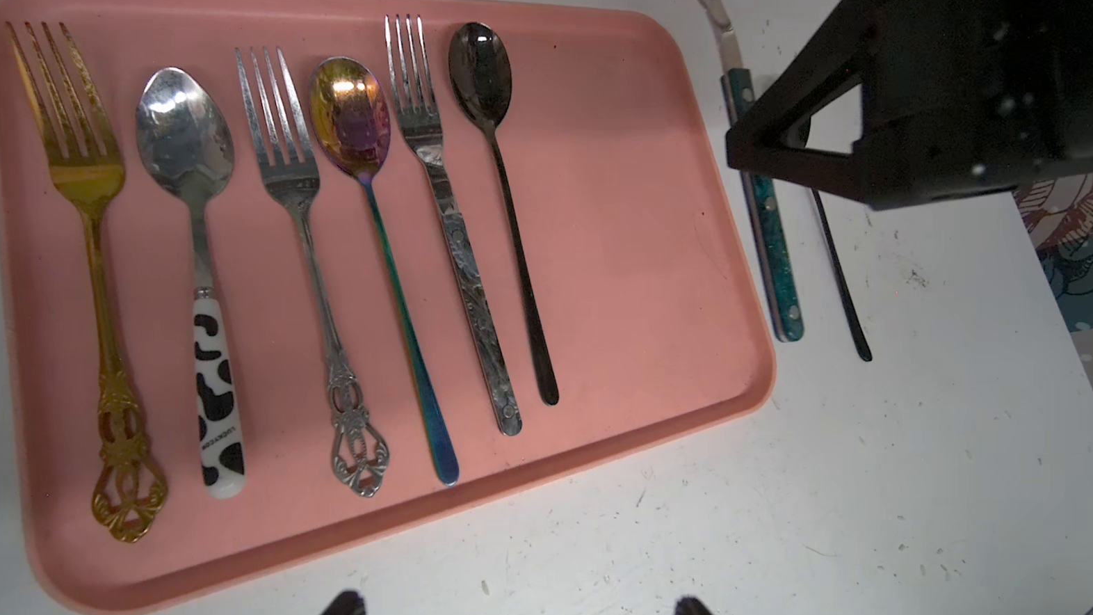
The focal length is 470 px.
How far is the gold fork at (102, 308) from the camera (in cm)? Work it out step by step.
Physical span ≈ 21.0 cm
Opposite edges: (55, 43), (143, 536)
Span in pixels = √((143 − 55)² + (536 − 43)²) = 501 px
Distance = focal length × physical span / span in pixels = 470 × 21.0 / 501 = 19.7 cm
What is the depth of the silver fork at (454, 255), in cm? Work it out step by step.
Physical span ≈ 23.1 cm
Opposite edges: (395, 16), (497, 424)
Span in pixels = √((497 − 395)² + (424 − 16)²) = 421 px
Distance = focal length × physical span / span in pixels = 470 × 23.1 / 421 = 25.8 cm
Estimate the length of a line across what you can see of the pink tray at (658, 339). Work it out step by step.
Physical span ≈ 38.9 cm
Opposite edges: (5, 302), (737, 237)
Span in pixels = √((737 − 5)² + (302 − 237)²) = 735 px
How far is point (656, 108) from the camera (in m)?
0.333
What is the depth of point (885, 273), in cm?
38.1
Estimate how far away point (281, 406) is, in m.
0.219
